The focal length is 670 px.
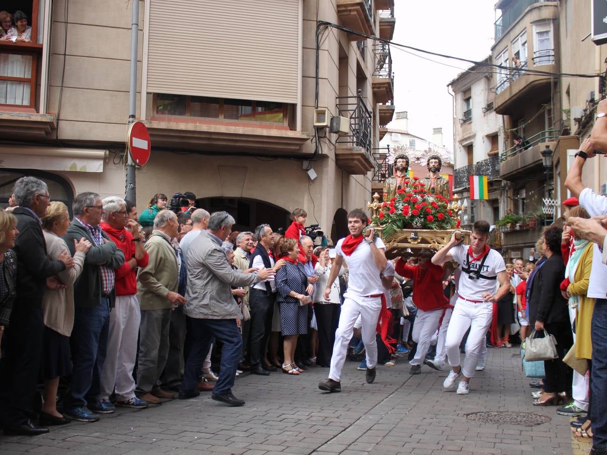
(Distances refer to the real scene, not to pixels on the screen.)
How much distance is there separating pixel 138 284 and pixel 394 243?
3845 mm

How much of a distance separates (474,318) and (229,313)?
3.37 m

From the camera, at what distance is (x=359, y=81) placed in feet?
75.3

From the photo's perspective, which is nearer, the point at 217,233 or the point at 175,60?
the point at 217,233

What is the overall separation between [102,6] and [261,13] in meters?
3.58

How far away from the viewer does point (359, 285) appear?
29.6ft

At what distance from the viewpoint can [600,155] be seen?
18.4m

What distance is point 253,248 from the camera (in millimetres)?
11097

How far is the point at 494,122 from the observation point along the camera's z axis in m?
41.2

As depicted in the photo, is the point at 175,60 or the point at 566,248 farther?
the point at 175,60

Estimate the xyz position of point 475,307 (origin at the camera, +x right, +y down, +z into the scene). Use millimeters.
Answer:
(2294, 1061, 8919)

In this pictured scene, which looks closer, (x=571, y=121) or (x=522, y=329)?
(x=522, y=329)

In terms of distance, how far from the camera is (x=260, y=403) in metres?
7.76

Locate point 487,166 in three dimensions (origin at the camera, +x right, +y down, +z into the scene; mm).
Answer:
(11215, -3749, 40841)

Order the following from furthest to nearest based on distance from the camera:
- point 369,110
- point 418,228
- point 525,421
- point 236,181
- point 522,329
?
point 369,110 > point 236,181 > point 522,329 > point 418,228 > point 525,421

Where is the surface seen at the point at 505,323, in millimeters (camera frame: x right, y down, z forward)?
(4890, 2325, 16245)

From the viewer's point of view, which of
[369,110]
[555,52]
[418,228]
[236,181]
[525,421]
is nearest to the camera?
[525,421]

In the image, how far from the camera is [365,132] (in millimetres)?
19494

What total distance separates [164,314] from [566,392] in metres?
5.03

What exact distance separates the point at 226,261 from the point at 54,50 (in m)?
9.35

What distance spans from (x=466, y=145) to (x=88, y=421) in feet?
135

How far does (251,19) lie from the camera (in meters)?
15.5

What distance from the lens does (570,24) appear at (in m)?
25.0
